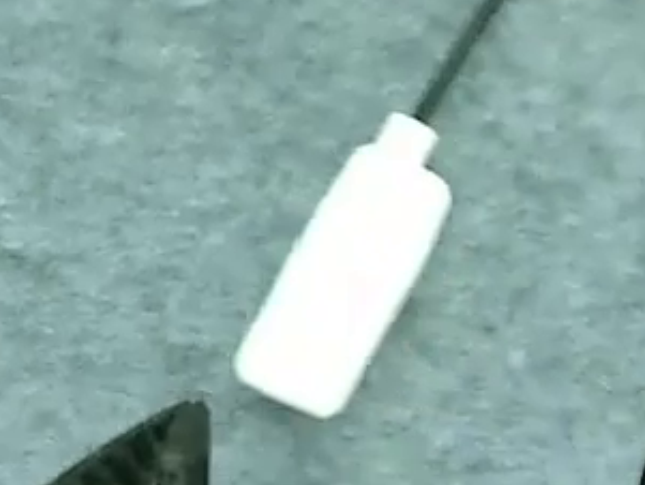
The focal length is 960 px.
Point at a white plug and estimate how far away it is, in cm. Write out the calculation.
Location: (356, 262)
Edges: (279, 403), (427, 130)
Apparent size = √((427 − 279)² + (403 − 130)²) = 311 px
Real size ≈ 5.9 cm
Depth = focal length × real size / apparent size = 960 × 5.9 / 311 = 18.2 cm
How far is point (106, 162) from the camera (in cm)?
19.4
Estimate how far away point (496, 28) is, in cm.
18.6
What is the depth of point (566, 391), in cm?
21.0
